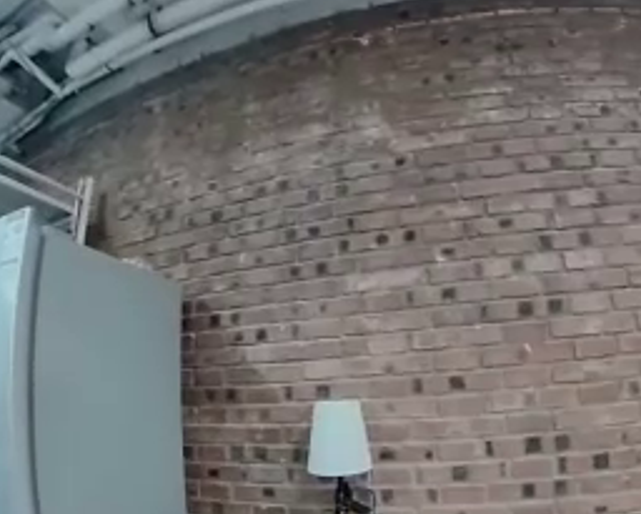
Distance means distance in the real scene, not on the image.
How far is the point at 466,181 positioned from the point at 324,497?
0.979m

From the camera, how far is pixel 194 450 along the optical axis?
107.2 centimetres

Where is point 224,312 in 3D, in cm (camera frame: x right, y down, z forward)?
(-30.5, 16.8, 117.3)

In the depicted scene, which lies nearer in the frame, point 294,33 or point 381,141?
point 381,141

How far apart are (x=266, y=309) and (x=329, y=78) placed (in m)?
0.823

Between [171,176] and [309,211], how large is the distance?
608 mm

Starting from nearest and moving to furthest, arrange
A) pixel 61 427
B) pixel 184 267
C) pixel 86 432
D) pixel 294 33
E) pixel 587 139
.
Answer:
pixel 61 427 < pixel 86 432 < pixel 587 139 < pixel 184 267 < pixel 294 33

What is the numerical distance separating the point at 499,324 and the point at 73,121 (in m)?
2.180

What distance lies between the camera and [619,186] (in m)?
0.893

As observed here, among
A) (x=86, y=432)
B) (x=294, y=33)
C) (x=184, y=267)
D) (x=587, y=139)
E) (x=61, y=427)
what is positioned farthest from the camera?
(x=294, y=33)

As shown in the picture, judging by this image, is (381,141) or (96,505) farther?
(381,141)

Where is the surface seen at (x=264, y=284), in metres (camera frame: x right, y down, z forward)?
(-0.172, 0.081, 1.153)

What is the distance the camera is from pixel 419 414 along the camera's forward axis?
89.4cm

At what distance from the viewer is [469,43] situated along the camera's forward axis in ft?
3.875

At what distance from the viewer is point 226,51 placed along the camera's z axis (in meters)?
1.546

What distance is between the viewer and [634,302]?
796 mm

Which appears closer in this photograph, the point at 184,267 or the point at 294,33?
the point at 184,267

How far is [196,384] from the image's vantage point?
1133 millimetres

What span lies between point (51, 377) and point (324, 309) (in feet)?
2.283

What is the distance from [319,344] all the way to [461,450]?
18.96 inches

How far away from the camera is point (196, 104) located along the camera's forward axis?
1.499 m

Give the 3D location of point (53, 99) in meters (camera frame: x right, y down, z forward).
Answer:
(-1.281, -0.798, 1.641)

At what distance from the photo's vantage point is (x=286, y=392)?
1.029m
